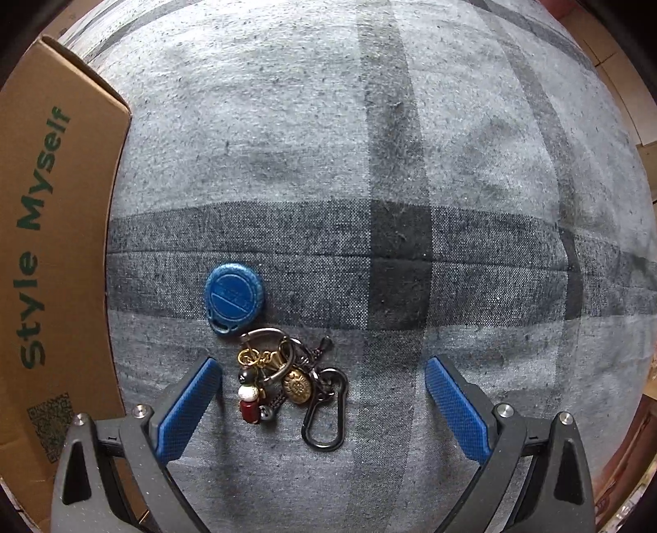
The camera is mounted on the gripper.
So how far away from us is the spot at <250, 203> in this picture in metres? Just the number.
0.103
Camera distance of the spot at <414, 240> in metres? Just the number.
0.099
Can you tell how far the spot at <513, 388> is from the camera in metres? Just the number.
0.096
